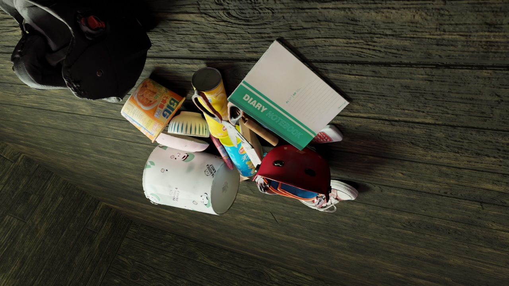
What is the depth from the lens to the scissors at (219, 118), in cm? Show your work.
Opposite edges: (194, 91), (253, 151)
Actual size across the line of sight ≈ 19.5 cm
Apparent size = sqrt((253 - 194)^2 + (151 - 91)^2) = 84 px
Focal length ≈ 360 px
Distance from the camera = focal length * actual size / apparent size = 360 * 19.5 / 84 = 83.6 cm
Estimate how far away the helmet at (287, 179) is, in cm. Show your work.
Opposite edges: (257, 170), (331, 190)
Actual size across the line of sight ≈ 20.5 cm
Apparent size = sqrt((331 - 257)^2 + (190 - 170)^2) = 77 px
Distance from the camera = focal length * actual size / apparent size = 360 * 20.5 / 77 = 95.8 cm
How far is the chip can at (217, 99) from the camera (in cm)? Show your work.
Opposite edges: (202, 68), (225, 136)
Actual size across the line of sight ≈ 18.0 cm
Apparent size = sqrt((225 - 202)^2 + (136 - 68)^2) = 72 px
Distance from the camera = focal length * actual size / apparent size = 360 * 18.0 / 72 = 90.0 cm
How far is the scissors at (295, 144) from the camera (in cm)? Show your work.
Opposite edges: (259, 122), (305, 147)
Actual size across the line of sight ≈ 12.8 cm
Apparent size = sqrt((305 - 259)^2 + (147 - 122)^2) = 52 px
Distance from the camera = focal length * actual size / apparent size = 360 * 12.8 / 52 = 88.6 cm
